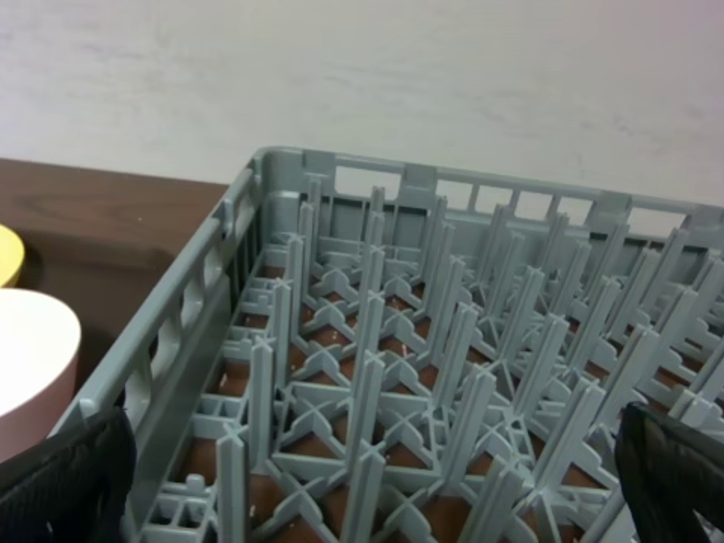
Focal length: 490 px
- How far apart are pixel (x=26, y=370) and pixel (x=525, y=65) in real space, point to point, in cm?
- Approximately 54 cm
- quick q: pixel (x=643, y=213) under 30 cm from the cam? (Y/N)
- N
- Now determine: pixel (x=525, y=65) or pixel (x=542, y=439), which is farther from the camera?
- Pixel (x=525, y=65)
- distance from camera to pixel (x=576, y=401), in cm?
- Approximately 24 cm
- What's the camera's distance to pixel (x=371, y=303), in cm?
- Approximately 27 cm
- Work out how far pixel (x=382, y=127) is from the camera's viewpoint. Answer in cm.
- Approximately 57 cm
